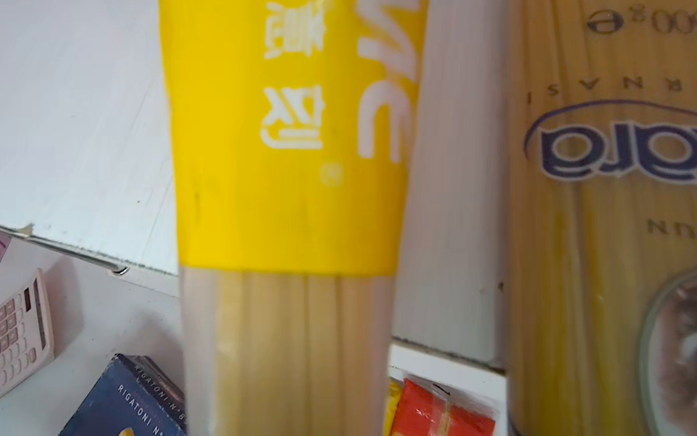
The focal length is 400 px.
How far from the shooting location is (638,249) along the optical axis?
0.385 feet

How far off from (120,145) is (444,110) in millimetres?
155

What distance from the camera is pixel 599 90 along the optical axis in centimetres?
13.3

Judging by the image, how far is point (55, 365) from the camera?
509 millimetres

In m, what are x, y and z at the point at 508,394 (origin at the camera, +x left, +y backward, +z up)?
(-0.042, -0.126, -0.045)

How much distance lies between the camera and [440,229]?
14.9 centimetres

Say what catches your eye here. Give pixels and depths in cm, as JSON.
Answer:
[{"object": "calculator", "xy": [16, 335], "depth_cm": 50.4}, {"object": "yellow-ended spaghetti bag", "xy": [284, 122], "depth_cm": 5.5}]

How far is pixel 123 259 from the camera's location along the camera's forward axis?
0.16m

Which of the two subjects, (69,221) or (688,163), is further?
(69,221)

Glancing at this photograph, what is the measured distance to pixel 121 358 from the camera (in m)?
0.43

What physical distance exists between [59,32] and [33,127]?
0.07 m

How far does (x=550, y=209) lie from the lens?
0.13 meters

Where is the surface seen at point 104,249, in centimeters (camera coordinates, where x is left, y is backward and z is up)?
(11.1, -16.5, -1.4)

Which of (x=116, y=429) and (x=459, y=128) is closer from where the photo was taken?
(x=459, y=128)

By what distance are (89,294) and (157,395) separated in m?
0.22

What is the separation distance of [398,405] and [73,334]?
0.44m

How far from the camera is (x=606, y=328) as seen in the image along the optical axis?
4.47 inches

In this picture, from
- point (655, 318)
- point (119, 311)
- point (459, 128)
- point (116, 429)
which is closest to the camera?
point (655, 318)
